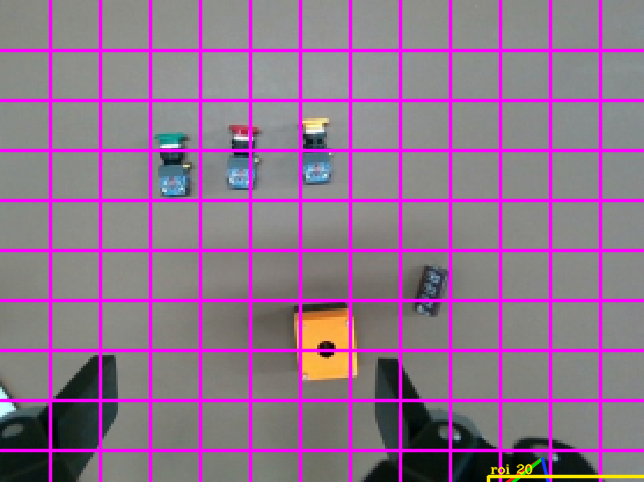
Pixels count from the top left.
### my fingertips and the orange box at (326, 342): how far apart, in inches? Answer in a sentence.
The straight-line distance between the gripper tips and the orange box at (326, 342) is 15.9 inches.

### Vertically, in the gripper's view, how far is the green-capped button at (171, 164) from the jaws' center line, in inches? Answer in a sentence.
In the eye-in-hand camera, the up/down gap between the gripper's aim and the green-capped button at (171, 164) is 2.7 inches up.

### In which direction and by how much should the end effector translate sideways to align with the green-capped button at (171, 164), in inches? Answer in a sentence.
Laterally, the green-capped button at (171, 164) lies away from the gripper tips by 4.8 inches left.

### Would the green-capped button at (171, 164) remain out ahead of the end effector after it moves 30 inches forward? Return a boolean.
false

